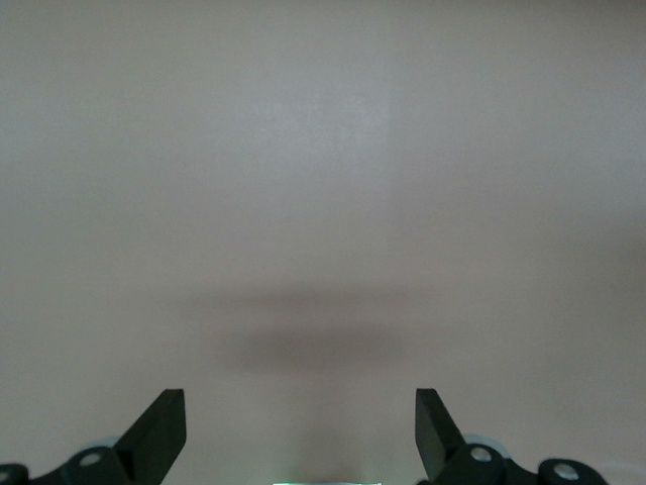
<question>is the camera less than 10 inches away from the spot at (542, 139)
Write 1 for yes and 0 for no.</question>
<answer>0</answer>
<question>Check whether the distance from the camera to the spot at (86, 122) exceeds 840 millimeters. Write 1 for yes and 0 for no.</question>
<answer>0</answer>
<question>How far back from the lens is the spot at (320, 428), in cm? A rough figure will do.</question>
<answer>The depth is 68 centimeters.</answer>
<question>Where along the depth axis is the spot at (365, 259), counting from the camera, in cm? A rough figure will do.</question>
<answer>64 centimeters or so.</answer>
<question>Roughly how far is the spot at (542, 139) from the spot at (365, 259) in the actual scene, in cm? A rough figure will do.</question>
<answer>Just about 34 centimeters.</answer>
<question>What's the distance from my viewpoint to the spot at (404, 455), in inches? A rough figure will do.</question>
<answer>27 inches or so.</answer>
